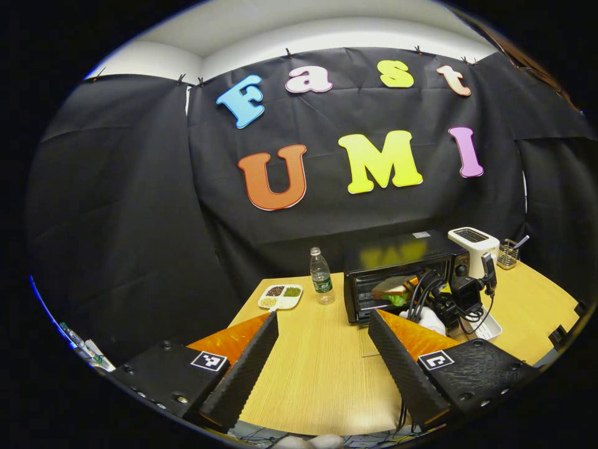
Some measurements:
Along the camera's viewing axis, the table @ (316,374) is 339 mm out.
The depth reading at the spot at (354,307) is 474 mm.
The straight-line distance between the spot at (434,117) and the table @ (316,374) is 1215 mm.
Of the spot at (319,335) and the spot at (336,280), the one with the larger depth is the spot at (336,280).
